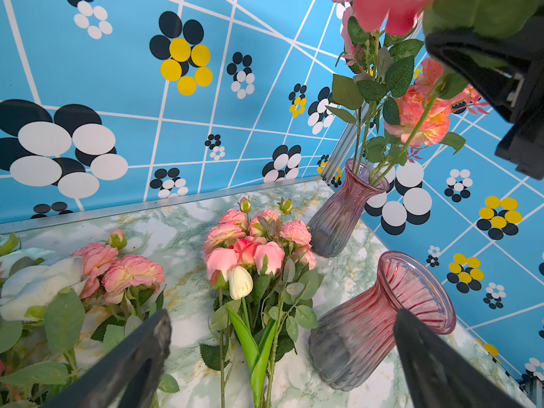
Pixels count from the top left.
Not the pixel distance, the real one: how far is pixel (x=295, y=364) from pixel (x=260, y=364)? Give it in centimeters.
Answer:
9.1 centimetres
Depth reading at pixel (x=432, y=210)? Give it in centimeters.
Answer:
64.8 centimetres
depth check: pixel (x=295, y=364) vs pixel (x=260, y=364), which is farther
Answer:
pixel (x=295, y=364)
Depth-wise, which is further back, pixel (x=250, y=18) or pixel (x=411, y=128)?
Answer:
pixel (x=250, y=18)
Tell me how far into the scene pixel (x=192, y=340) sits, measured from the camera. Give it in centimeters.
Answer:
35.5 centimetres
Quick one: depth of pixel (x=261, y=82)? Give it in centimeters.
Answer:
49.6 centimetres
